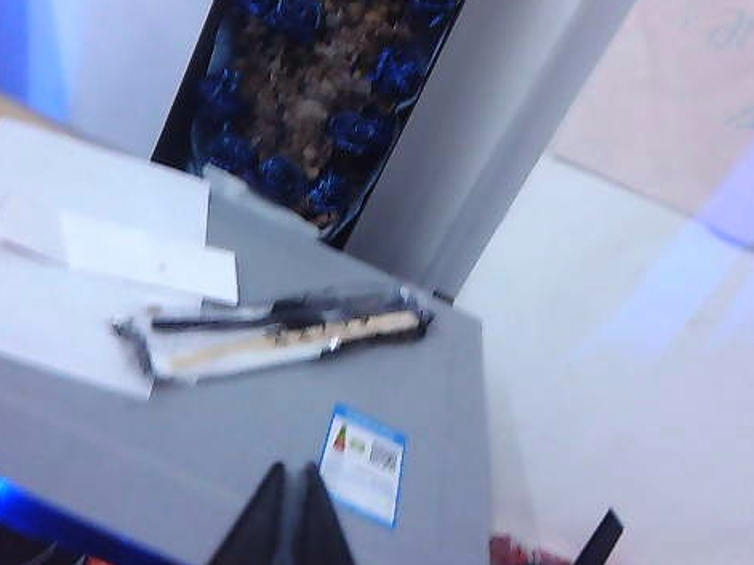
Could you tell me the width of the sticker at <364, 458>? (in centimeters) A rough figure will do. 5 cm
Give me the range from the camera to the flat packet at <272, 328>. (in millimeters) 431 mm
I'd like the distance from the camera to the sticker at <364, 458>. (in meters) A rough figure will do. 0.39 m
